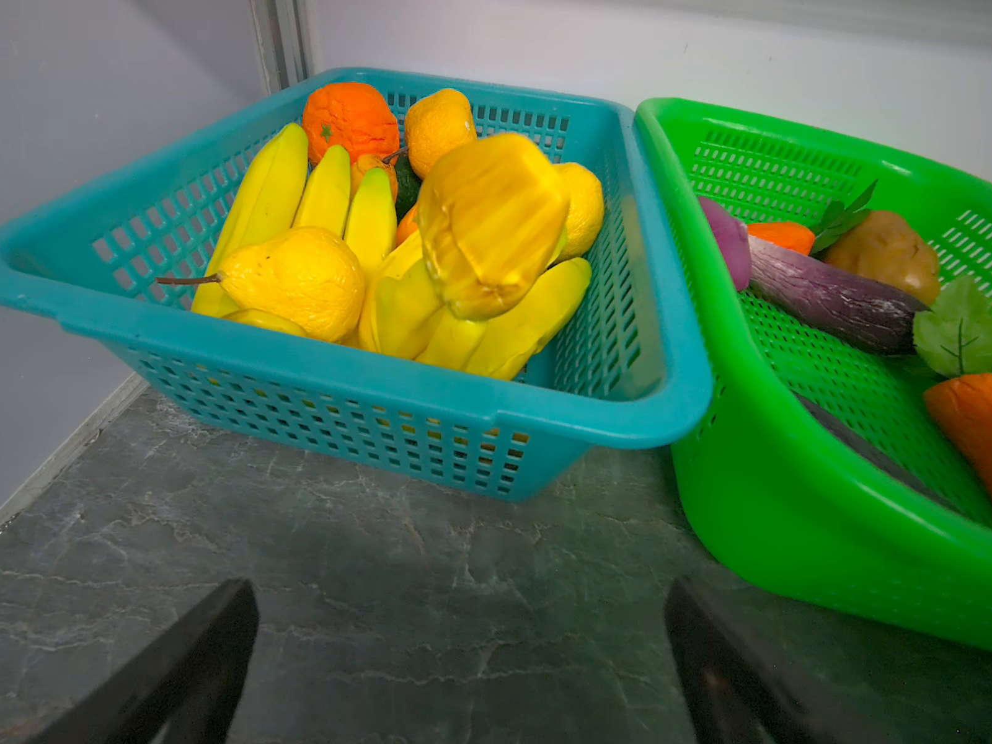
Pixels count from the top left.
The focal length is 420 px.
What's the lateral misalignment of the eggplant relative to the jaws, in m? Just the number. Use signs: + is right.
0.266
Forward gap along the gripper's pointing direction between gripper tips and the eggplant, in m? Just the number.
0.215
